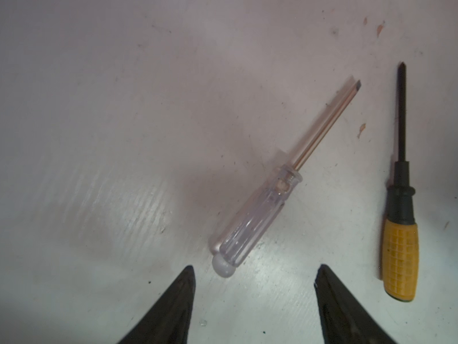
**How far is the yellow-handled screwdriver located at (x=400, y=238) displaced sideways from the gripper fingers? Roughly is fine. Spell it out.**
Eleven centimetres to the right.

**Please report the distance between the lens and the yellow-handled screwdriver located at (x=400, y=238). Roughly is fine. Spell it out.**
Fourteen centimetres.

